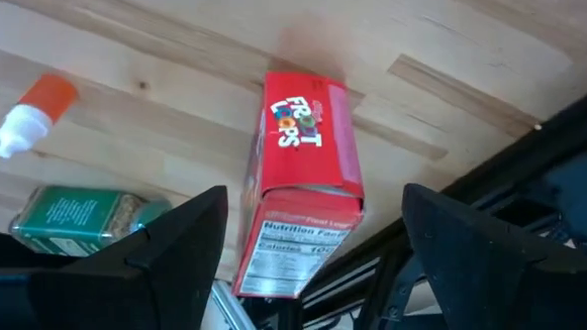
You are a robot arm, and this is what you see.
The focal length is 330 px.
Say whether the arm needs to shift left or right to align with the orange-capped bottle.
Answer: Left.
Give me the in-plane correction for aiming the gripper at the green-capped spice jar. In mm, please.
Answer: Move 173 millimetres to the left and 81 millimetres down.
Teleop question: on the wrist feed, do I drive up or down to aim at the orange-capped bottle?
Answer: Go up to aim at the orange-capped bottle.
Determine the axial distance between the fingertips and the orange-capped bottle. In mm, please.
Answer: Close to 67 millimetres.
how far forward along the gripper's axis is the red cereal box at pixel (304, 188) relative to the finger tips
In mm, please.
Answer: About 11 millimetres.
